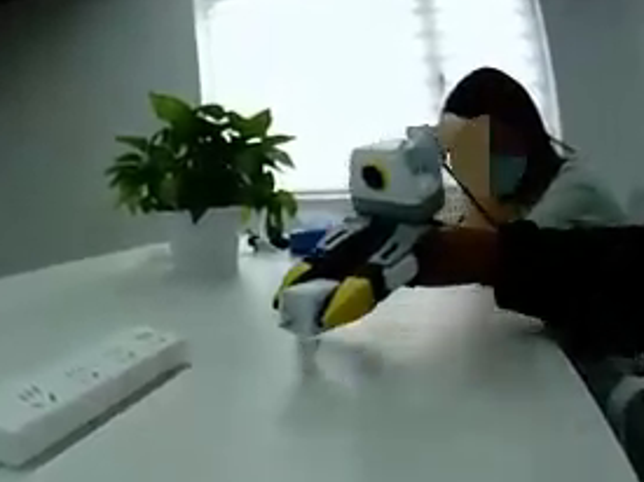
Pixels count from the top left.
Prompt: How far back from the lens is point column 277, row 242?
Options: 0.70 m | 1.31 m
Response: 1.31 m

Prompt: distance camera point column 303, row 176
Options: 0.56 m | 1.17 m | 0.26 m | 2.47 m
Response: 2.47 m

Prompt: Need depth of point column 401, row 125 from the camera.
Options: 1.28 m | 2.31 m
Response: 2.31 m

